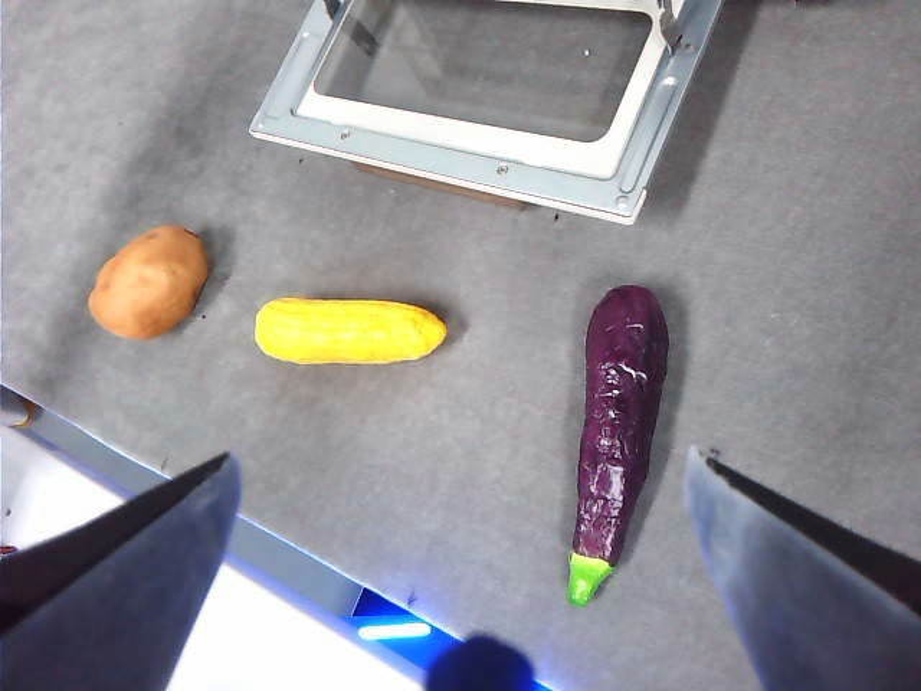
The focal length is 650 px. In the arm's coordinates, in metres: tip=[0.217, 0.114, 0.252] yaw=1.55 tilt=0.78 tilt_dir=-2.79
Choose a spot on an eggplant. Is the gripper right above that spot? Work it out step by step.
Eggplant: pixel (628, 331)
Going straight down, the gripper lands at: (611, 532)
Error right in the picture ~ 0.018 m
Error up in the picture ~ 0.098 m
Picture right, in the arm's axes = (cos(yaw), sin(yaw)) = (cos(1.55), sin(1.55)) = (0.021, 1.000)
Picture up, in the arm's axes = (-sin(yaw), cos(yaw)) = (-1.000, 0.021)
Move = error right * picture right + error up * picture up = 0.018 * (0.021, 1.000) + 0.098 * (-1.000, 0.021) = (-0.098, 0.020) m
Target = tip + move = (0.217, 0.114) + (-0.098, 0.020) = (0.119, 0.134) m
Distance to move = sqrt((-0.098)**2 + 0.020**2) = 0.100 m
Lined up (within 0.02 m)? 0.100 >= 0.02, so no
